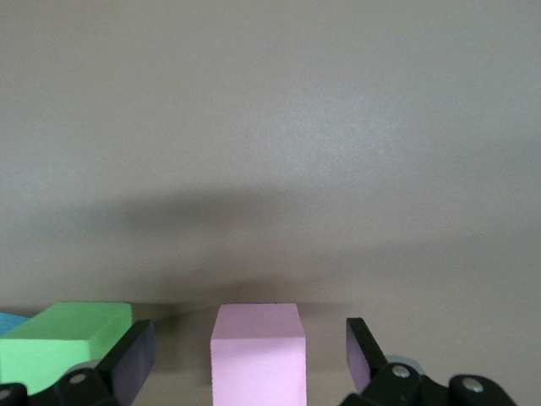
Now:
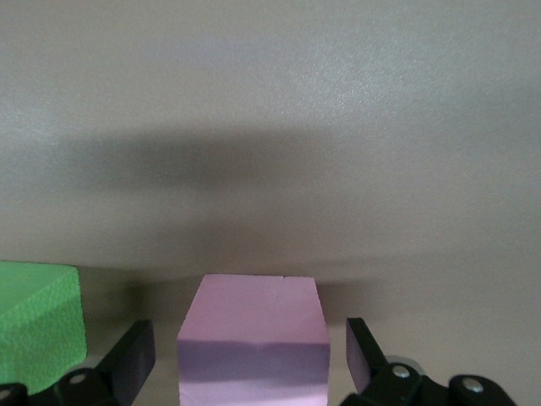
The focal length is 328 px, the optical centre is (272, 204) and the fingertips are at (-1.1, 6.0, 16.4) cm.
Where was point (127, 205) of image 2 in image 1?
[155, 251]
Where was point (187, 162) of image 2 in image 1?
[196, 215]
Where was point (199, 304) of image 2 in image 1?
[219, 322]
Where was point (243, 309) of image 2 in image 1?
[251, 324]
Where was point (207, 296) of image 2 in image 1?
[224, 317]
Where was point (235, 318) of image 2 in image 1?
[247, 329]
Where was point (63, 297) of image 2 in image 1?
[125, 326]
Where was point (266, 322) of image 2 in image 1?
[266, 330]
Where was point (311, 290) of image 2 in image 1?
[294, 311]
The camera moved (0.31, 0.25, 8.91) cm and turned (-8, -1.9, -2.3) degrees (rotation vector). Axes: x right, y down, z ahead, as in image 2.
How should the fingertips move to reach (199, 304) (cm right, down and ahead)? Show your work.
In image 1: (219, 322)
Lens distortion: small
Without the rotation = (219, 322) rotated by (8, 1.9, 2.3) degrees = (228, 270)
Disparity in y = 270 - 304 = -34 px
Pixels from centre = 270 - 204 = 66 px
Depth = (focal length * move down - pixels from centre * move ahead) / disparity = (328 * 0.25 - 66 * 8.91) / (-34) = (82 - 588.06) / (-34) = -506.06 / (-34) = 14.9 cm
Right of the camera = (x - centre x) * depth / focal length = (199 - 272) * 14.9 / 328 = -3.3 cm
Down from the camera = (y - centre y) * depth / focal length = (304 - 204) * 14.9 / 328 = 4.5 cm
Offset = (right, down, depth) - fingertips = (-3.3, 4.5, 14.9) - (-1.1, 6.0, 16.4) = (-2.2, -1.5, -1.5) cm
Between the fingers? maybe
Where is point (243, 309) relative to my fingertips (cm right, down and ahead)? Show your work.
In image 1: (251, 324)
Lens distortion: small
Without the rotation = (251, 324) rotated by (8, 1.9, 2.3) degrees = (259, 273)
Disparity in y = 273 - 309 = -36 px
Pixels from centre = 273 - 204 = 69 px
Depth = (focal length * move down - pixels from centre * move ahead) / disparity = (328 * 0.25 - 69 * 8.91) / (-36) = (82 - 614.79) / (-36) = -532.79 / (-36) = 14.8 cm
Right of the camera = (x - centre x) * depth / focal length = (243 - 272) * 14.8 / 328 = -1.3 cm
Down from the camera = (y - centre y) * depth / focal length = (309 - 204) * 14.8 / 328 = 4.7 cm
Offset = (right, down, depth) - fingertips = (-1.3, 4.7, 14.8) - (-1.1, 6.0, 16.4) = (-0.2, -1.3, -1.6) cm
Between the fingers? maybe
